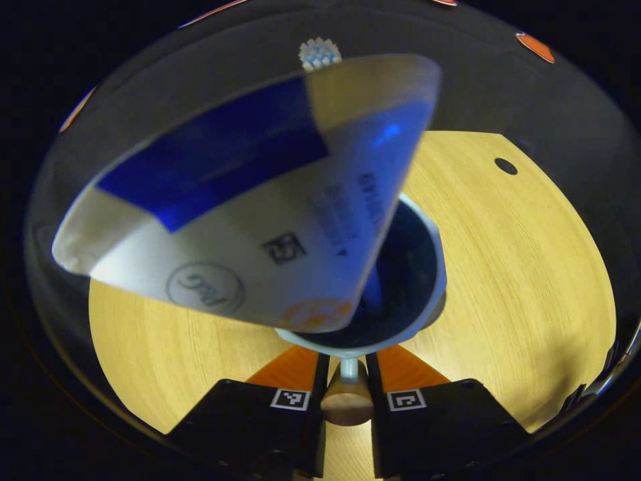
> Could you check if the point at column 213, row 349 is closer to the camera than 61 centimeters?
Yes.
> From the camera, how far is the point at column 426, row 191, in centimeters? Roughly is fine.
33
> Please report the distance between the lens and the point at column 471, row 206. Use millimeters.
294
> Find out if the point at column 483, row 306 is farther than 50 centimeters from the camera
No.
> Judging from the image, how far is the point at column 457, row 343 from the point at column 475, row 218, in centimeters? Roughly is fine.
22
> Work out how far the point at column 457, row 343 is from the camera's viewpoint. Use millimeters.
198
